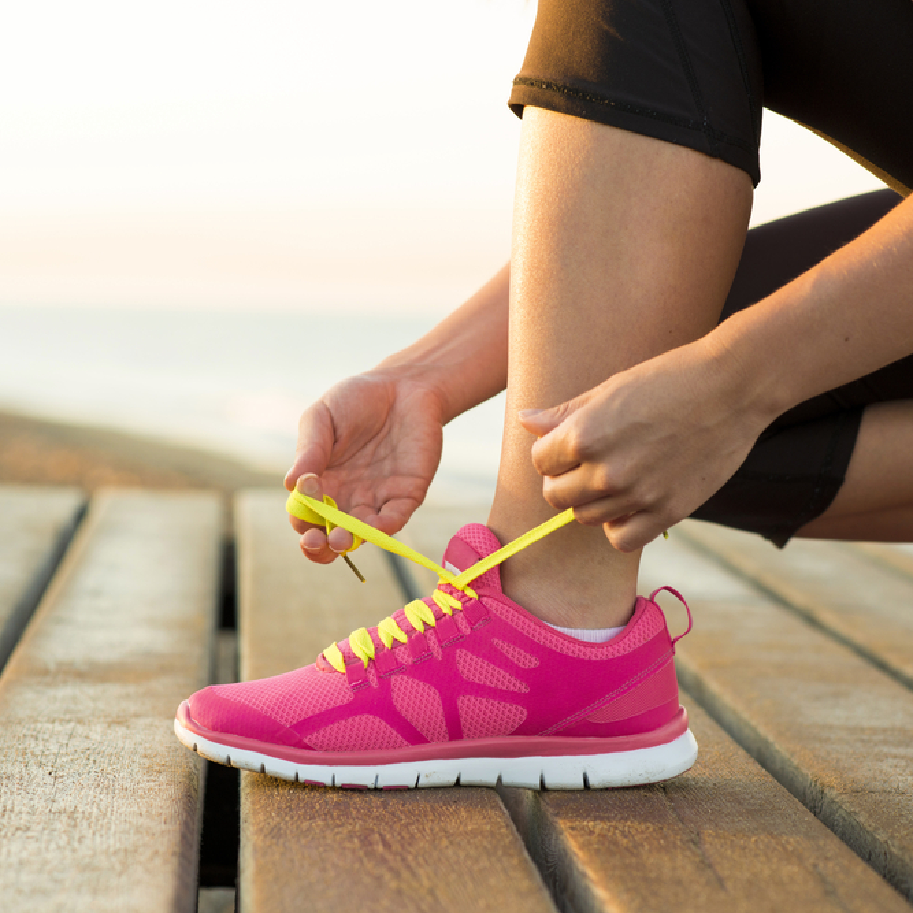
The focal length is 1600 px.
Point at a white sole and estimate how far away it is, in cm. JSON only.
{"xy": [468, 769], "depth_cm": 81.9}
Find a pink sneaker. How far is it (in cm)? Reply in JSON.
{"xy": [457, 700], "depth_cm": 82.4}
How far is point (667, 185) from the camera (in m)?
0.773
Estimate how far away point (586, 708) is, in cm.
82.7
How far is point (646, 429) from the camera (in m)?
0.714
